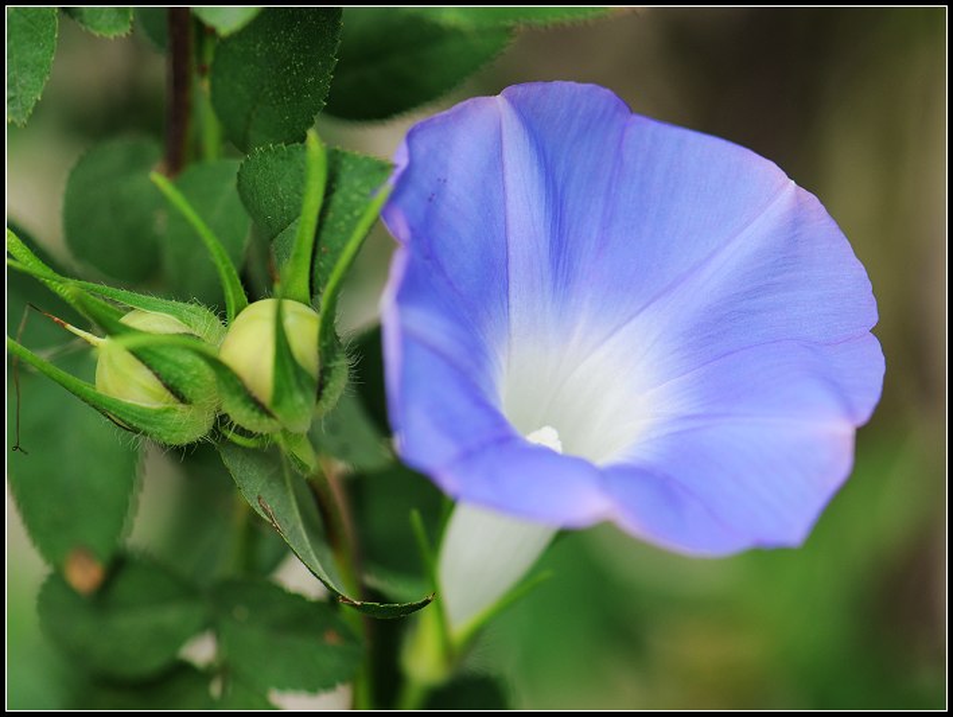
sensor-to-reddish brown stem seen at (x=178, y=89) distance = 0.195m
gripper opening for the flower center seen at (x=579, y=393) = 0.018m
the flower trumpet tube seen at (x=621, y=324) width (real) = 0.055m
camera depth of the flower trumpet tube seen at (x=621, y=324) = 0.186m
